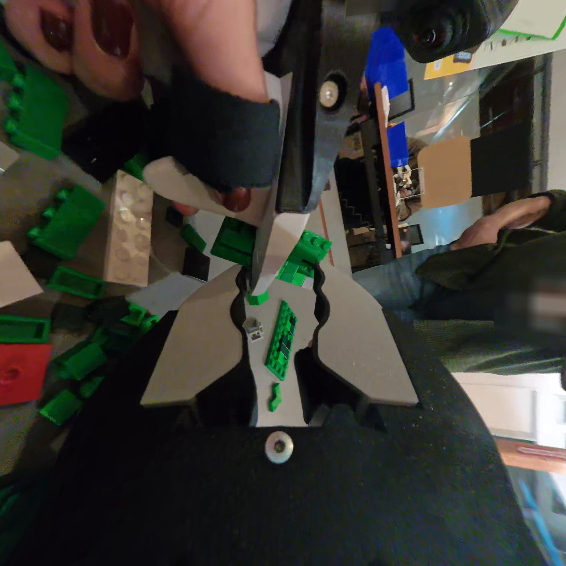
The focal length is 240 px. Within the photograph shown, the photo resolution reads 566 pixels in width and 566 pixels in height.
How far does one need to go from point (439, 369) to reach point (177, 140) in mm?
102

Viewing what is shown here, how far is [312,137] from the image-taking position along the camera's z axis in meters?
0.07

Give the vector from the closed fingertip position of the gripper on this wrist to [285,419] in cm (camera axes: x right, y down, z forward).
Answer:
(0.3, 12.9, 6.4)

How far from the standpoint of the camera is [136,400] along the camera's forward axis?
0.204 ft

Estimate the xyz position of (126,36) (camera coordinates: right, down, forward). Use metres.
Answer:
(-0.043, -0.068, 0.065)

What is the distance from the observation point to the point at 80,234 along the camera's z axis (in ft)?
0.27

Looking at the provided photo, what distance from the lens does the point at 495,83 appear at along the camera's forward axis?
9.237ft

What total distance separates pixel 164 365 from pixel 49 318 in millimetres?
41

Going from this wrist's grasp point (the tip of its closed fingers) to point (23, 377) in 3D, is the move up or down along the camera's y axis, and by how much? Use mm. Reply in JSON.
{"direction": "down", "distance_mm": 37}

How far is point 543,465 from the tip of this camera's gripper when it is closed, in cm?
403.5

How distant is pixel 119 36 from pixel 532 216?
2.825ft

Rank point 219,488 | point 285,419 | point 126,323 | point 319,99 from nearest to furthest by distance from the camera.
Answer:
point 219,488 → point 319,99 → point 126,323 → point 285,419

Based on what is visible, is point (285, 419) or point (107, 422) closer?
point (107, 422)

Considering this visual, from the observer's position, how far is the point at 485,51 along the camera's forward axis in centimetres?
26.8

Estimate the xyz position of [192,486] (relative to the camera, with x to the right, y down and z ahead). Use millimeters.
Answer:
(-17, 38, 44)

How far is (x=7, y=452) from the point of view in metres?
0.07

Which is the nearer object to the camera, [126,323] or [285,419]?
[126,323]

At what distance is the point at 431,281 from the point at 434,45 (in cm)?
74.3

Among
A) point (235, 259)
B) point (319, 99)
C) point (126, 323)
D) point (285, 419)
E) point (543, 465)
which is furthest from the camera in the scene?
point (543, 465)

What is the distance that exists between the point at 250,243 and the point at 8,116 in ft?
0.29

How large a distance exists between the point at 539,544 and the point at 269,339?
244.06 inches

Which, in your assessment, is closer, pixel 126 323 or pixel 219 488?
pixel 219 488

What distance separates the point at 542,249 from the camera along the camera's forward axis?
23.22 inches

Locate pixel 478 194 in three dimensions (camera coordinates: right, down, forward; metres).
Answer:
(1.038, -0.468, 1.258)

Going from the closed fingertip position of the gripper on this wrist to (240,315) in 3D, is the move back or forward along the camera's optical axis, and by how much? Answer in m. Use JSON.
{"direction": "back", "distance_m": 0.042}

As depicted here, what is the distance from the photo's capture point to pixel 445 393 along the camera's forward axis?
64 millimetres

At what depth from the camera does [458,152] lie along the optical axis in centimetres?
124.6
